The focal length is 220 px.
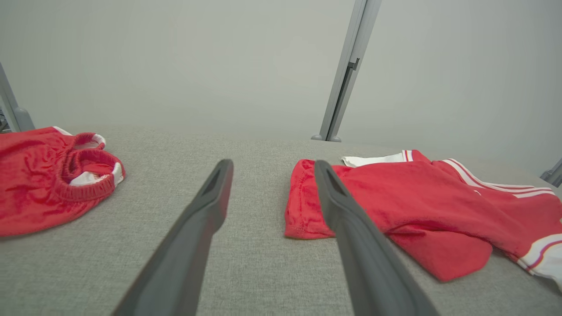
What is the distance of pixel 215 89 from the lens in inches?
25.66

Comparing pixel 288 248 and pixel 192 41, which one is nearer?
pixel 288 248

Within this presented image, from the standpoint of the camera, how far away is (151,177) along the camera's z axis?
27.1cm

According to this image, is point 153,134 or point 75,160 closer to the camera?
point 75,160

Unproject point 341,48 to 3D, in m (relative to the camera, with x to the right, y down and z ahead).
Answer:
(0.175, -0.299, 0.610)

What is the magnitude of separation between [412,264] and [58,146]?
429 millimetres

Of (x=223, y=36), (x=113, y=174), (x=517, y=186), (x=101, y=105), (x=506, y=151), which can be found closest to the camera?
(x=113, y=174)

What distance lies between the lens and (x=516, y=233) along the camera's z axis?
0.792 feet

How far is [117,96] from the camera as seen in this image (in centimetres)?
64.1

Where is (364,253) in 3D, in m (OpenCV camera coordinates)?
(0.024, 0.029, 0.061)

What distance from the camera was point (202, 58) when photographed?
60.4 centimetres

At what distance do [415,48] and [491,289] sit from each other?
0.64m

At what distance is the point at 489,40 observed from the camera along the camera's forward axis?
2.012 feet

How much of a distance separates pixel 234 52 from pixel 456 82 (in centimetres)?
70.8

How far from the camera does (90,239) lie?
189mm

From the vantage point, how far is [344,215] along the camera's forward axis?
7.3 centimetres

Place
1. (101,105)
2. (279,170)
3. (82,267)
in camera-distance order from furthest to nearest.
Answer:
(101,105)
(279,170)
(82,267)

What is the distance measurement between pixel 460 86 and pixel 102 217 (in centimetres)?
95.1

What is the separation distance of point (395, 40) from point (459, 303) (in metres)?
0.65

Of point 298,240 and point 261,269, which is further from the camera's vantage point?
point 298,240

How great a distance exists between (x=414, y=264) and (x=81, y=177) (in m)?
0.37

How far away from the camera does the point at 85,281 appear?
0.529 ft

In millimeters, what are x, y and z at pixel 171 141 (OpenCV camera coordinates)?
(-185, -19, 365)
